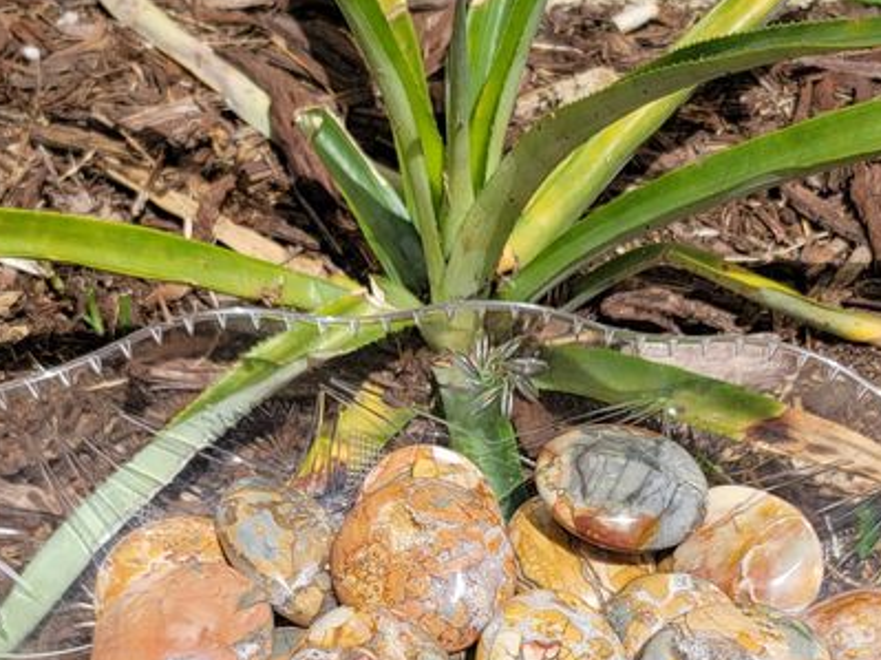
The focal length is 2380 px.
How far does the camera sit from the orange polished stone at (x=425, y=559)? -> ~765 millimeters
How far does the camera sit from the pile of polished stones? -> ~758 millimeters
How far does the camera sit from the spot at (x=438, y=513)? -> ~771 millimeters
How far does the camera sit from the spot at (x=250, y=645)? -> ~768 millimeters
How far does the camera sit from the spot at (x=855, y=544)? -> ~838 millimeters
